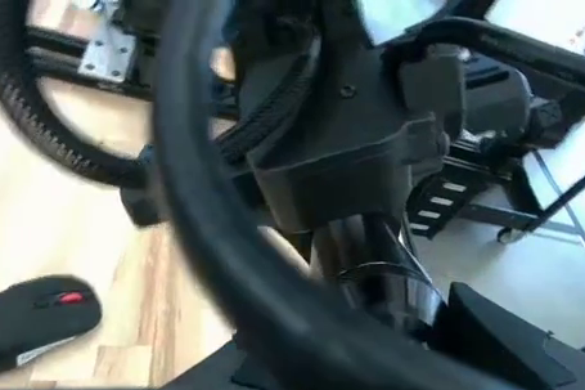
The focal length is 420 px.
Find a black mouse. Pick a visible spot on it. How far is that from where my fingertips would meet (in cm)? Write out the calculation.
Where the fingertips would meet: pixel (381, 309), depth ~ 11.0 cm
Black mouse: pixel (35, 315), depth ~ 34.2 cm
Forward = object depth - fingertip depth = 34.2 - 11.0 = 23.2 cm
Right of the fingertips ~ -26.5 cm
Down from the fingertips ~ 4.7 cm
Distance = sqrt(forward**2 + right**2 + down**2) = sqrt(23.2**2 + (-26.5)**2 + 4.7**2) = 35.5 cm
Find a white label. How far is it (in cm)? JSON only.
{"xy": [35, 353], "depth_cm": 33.8}
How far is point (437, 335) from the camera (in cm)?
9.7
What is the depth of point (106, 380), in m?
0.351
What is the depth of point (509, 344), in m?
0.074
